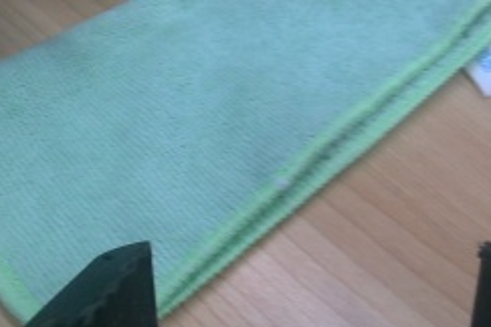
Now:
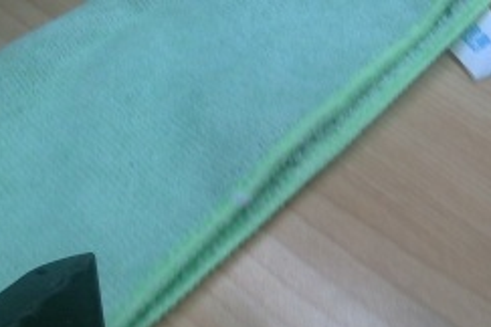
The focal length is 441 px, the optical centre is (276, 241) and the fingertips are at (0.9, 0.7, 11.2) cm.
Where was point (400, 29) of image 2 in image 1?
[423, 46]
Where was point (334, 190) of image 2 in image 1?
[359, 183]
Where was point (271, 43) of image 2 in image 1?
[309, 49]
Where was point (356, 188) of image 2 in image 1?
[378, 183]
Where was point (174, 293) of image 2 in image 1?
[220, 261]
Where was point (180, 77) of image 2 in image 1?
[227, 72]
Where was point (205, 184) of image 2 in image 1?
[249, 169]
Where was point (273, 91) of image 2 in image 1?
[310, 92]
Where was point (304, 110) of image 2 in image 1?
[337, 110]
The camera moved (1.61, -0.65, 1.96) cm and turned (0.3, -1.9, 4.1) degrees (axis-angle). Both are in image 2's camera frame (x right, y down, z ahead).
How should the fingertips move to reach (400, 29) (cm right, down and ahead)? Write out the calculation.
Match in image 1: (423, 46)
Lens distortion: small
Without the rotation = (423, 46) rotated by (-0.3, 1.9, -4.1) degrees = (425, 36)
Disparity in x = 425 - 400 = 25 px
Pixels from centre = 425 - 276 = 149 px
Depth = (focal length × move right - pixels from centre × move ahead) / disparity = (441 × 1.61 - 149 × 1.96) / 25 = (710.01 - 292.04) / 25 = 417.97 / 25 = 16.7 cm
Right of the camera = (x - centre x) × depth / focal length = (400 - 276) × 16.7 / 441 = 4.7 cm
Down from the camera = (y - centre y) × depth / focal length = (29 - 241) × 16.7 / 441 = -8.0 cm
Offset = (right, down, depth) - fingertips = (4.7, -8.0, 16.7) - (0.9, 0.7, 11.2) = (3.8, -8.7, 5.5) cm
Would closing now pinch that exact spot? no
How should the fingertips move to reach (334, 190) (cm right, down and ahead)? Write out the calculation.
Match in image 1: (359, 183)
Lens distortion: small
Without the rotation = (359, 183) rotated by (-0.3, 1.9, -4.1) degrees = (370, 179)
Disparity in x = 370 - 334 = 36 px
Pixels from centre = 370 - 276 = 94 px
Depth = (focal length × move right - pixels from centre × move ahead) / disparity = (441 × 1.61 - 94 × 1.96) / 36 = (710.01 - 184.24) / 36 = 525.77 / 36 = 14.6 cm
Right of the camera = (x - centre x) × depth / focal length = (334 - 276) × 14.6 / 441 = 1.9 cm
Down from the camera = (y - centre y) × depth / focal length = (190 - 241) × 14.6 / 441 = -1.7 cm
Offset = (right, down, depth) - fingertips = (1.9, -1.7, 14.6) - (0.9, 0.7, 11.2) = (1.0, -2.4, 3.4) cm
Would closing now pinch that exact spot? no
